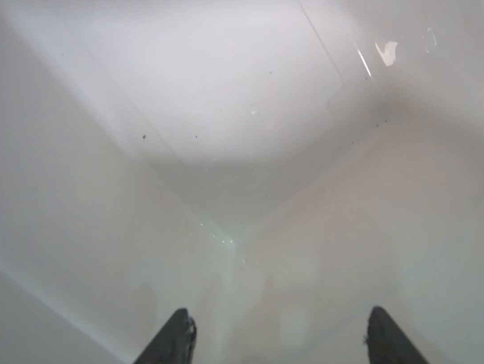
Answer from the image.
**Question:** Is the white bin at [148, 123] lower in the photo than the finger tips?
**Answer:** no

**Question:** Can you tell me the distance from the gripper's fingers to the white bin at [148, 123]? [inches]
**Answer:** 7.1 in

